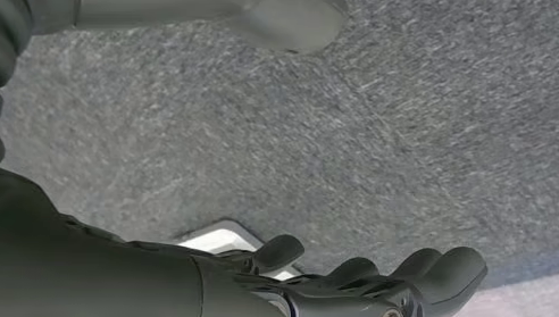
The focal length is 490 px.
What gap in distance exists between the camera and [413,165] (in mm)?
1059

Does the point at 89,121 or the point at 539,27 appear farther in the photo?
the point at 89,121

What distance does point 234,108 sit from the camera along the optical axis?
1.07 m

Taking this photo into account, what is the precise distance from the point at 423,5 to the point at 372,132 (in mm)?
304

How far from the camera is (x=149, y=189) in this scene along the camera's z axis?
1.37 meters

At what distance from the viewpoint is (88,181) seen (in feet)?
4.59

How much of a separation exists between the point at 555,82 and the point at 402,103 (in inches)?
11.02

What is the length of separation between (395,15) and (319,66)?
17.8cm

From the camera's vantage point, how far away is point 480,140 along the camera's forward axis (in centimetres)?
96.1

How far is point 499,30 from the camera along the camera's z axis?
0.78 m

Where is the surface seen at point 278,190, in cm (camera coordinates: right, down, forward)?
(0.3, 8.1, 124.1)

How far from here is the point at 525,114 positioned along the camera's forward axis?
888 millimetres

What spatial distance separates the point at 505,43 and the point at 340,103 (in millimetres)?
332

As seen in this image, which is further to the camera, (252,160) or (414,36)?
(252,160)

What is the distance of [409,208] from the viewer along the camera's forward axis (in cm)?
116.9

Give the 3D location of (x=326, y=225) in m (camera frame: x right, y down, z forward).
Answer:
(0.130, 0.181, 1.305)

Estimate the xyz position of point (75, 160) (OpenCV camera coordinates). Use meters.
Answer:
(-0.518, 0.008, 1.347)

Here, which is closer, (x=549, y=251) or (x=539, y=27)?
(x=539, y=27)

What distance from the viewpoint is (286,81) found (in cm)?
97.8

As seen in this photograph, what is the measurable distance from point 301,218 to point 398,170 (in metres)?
0.33

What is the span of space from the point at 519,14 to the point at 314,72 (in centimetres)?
37.9
